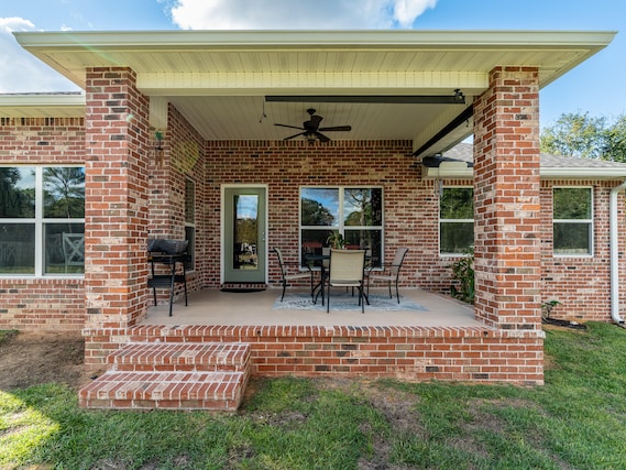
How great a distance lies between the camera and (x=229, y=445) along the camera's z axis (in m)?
2.16

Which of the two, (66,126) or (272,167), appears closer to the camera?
(66,126)

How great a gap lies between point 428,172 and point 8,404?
6.53 metres

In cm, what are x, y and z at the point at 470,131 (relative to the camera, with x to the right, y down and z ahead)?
(229, -151, 511)

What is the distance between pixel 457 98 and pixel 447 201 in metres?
3.42

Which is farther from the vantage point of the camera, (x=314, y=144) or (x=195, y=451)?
(x=314, y=144)

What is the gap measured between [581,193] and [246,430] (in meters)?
7.73

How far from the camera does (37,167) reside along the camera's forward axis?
482 centimetres

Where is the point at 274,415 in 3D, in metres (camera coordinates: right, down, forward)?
(-0.29, 1.36, 2.57)

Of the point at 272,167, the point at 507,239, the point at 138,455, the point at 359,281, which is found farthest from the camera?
the point at 272,167

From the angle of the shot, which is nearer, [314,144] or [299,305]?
[299,305]

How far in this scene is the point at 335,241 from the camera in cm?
510

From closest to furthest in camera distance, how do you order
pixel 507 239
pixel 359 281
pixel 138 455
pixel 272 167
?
pixel 138 455, pixel 507 239, pixel 359 281, pixel 272 167

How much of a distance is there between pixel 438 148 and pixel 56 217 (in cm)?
614

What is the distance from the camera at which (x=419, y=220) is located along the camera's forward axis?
670cm

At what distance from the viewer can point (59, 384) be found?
3.01 meters

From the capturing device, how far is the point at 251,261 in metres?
6.56

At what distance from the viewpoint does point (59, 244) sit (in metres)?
4.88

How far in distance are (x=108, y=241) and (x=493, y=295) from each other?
3.83 metres

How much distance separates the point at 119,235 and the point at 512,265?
3.83 metres

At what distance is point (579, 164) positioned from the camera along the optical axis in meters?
6.93

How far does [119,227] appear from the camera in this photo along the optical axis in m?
3.25

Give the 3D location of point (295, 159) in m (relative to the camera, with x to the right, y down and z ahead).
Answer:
(-0.34, -1.46, 6.55)
